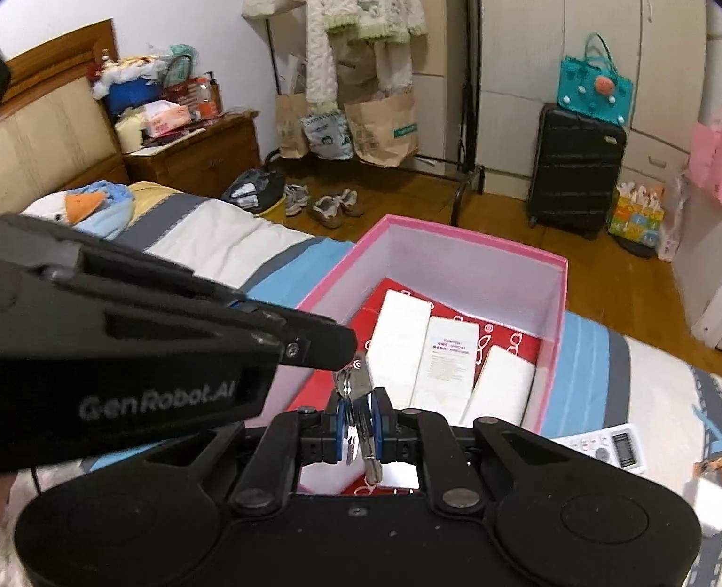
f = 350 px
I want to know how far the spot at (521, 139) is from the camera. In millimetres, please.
1317 millimetres.
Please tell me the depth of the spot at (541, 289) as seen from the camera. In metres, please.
0.331 metres.
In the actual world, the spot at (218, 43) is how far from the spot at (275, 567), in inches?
66.7 inches.
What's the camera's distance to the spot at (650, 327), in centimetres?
91.0 centimetres.
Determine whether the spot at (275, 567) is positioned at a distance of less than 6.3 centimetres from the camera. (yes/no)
Yes.
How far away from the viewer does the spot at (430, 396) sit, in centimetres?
30.4 centimetres.
